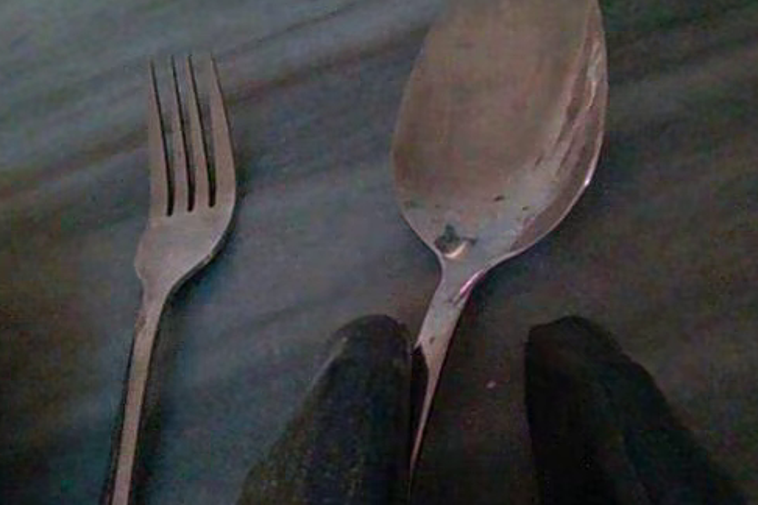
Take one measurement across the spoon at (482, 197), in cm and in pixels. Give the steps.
Actual size: about 3.5 cm
Endpoints: (394, 175), (565, 218)
Size in the image = sqrt((565 - 394)^2 + (218 - 175)^2) = 176 px
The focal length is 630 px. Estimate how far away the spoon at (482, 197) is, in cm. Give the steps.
Depth = focal length * actual size / size in the image = 630 * 3.5 / 176 = 12.5 cm
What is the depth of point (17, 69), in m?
0.184
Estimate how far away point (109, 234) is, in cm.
13.9
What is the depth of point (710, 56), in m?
0.121
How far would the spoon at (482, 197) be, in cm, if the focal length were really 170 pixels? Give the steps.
Depth = focal length * actual size / size in the image = 170 * 3.5 / 176 = 3.4 cm
